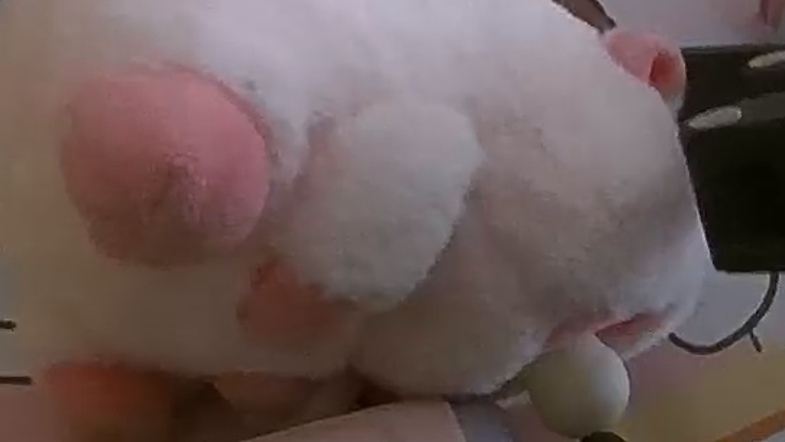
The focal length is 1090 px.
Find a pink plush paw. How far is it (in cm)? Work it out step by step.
Pixel: (165, 163)
Edge pixels: (63, 167), (270, 167)
Span in pixels = 270 − 63 = 207 px
Physical span ≈ 2.2 cm
Depth = focal length × physical span ÷ span in pixels = 1090 × 2.2 ÷ 207 = 11.6 cm
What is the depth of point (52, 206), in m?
0.126
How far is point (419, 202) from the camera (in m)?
0.123
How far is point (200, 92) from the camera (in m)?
0.109
